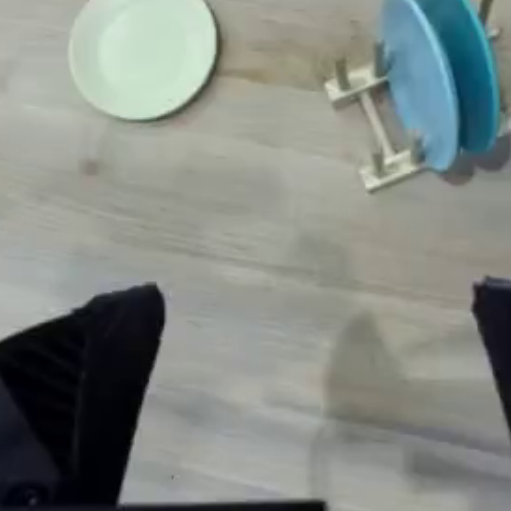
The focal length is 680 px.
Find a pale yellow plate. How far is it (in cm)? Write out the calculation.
Pixel: (146, 34)
Edge pixels: (69, 47), (217, 47)
Size in the image = 217 − 69 = 148 px
Real size ≈ 11.5 cm
Distance = focal length × real size / size in the image = 680 × 11.5 / 148 = 52.8 cm
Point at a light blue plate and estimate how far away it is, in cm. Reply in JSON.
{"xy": [420, 69], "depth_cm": 40.4}
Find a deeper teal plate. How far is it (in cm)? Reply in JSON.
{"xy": [444, 4], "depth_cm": 39.1}
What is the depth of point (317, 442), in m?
0.47
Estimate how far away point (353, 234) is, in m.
0.48
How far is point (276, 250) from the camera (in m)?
0.49
